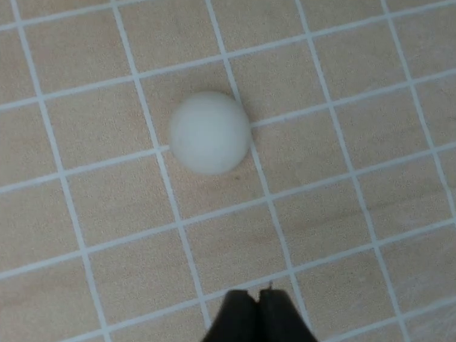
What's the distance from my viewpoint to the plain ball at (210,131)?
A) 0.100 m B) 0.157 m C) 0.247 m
C
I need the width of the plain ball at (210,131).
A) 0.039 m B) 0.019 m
A
